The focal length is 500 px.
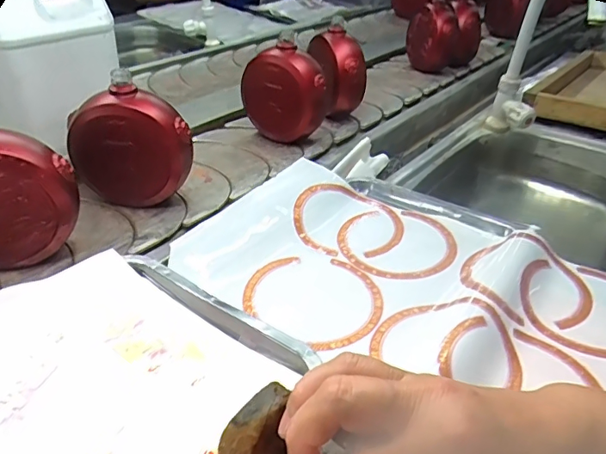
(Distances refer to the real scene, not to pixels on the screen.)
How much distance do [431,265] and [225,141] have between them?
396 mm

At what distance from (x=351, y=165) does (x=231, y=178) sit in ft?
0.586

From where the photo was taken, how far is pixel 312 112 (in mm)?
762

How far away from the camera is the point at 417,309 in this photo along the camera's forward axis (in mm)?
506

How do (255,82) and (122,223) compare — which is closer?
(122,223)

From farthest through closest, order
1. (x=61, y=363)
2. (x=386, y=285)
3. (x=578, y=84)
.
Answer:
(x=578, y=84) → (x=386, y=285) → (x=61, y=363)

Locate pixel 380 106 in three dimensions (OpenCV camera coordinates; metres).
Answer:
(0.150, -0.236, 0.976)

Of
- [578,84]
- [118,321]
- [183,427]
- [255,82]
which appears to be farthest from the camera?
[578,84]

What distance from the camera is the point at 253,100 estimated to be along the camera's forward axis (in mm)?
799

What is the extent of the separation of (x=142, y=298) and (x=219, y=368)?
109 mm

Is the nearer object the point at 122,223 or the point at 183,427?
the point at 183,427

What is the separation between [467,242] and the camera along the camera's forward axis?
632 millimetres

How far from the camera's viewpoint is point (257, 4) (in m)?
1.812

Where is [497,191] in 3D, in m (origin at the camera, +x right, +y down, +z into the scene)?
(0.339, -0.062, 0.868)

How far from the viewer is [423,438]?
0.202 metres

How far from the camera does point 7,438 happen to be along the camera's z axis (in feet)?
1.076

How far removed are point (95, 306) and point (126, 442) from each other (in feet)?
0.476

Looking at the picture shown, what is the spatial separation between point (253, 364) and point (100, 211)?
13.29 inches

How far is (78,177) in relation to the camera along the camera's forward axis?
0.605 metres

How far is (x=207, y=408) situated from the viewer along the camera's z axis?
347 millimetres

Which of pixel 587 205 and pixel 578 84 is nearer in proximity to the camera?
pixel 587 205

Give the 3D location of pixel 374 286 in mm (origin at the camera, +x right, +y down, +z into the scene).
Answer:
(76, 64, 538)

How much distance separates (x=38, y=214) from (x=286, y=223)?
26.9 cm
